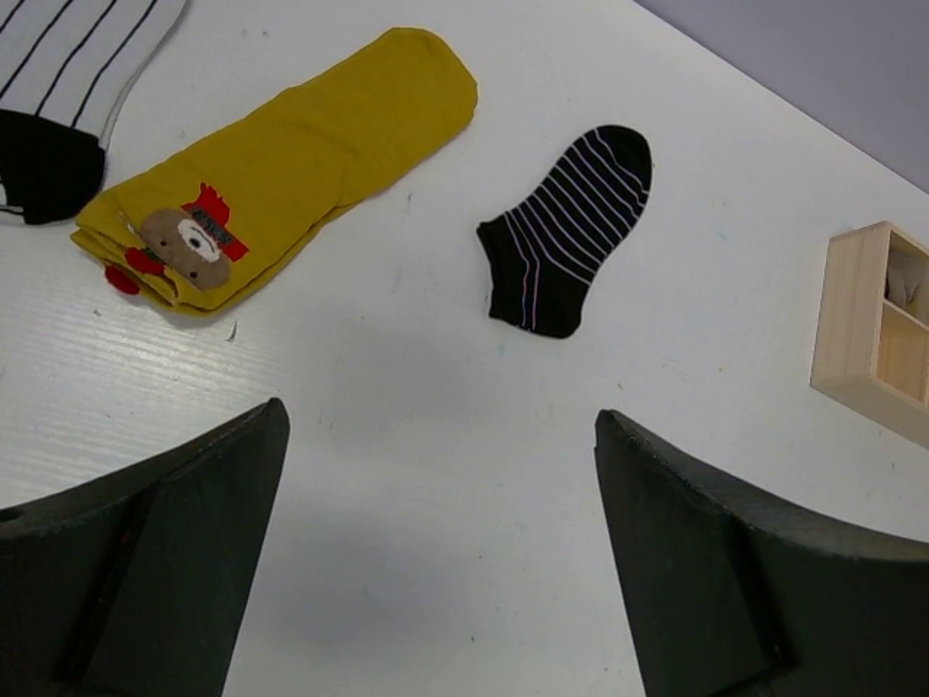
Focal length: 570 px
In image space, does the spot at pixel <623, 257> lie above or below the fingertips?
The spot at pixel <623, 257> appears above the fingertips in the picture.
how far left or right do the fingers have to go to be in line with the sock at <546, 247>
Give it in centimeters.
Maybe 6.5 centimetres right.
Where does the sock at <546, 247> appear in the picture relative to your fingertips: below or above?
The sock at <546, 247> appears above the fingertips in the picture.
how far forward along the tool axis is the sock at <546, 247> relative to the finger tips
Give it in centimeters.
It's 24.6 centimetres.
